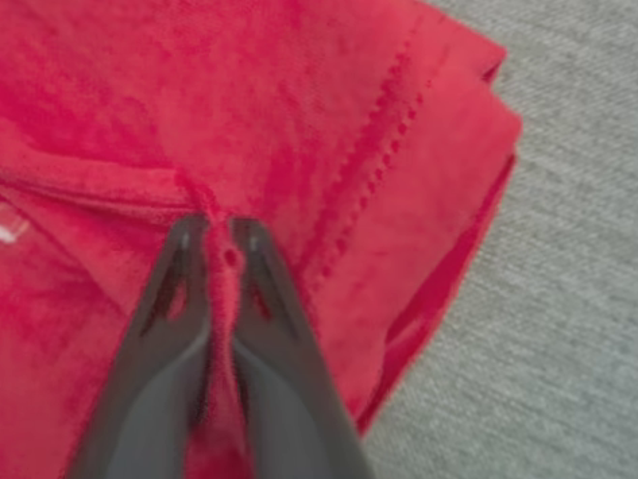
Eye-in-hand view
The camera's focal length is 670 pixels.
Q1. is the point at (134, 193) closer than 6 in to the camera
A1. yes

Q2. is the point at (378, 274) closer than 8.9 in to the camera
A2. yes

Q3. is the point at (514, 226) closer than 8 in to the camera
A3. yes

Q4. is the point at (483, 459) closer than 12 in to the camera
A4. yes

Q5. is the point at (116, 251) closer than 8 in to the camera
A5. yes

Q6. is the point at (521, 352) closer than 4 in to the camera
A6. no

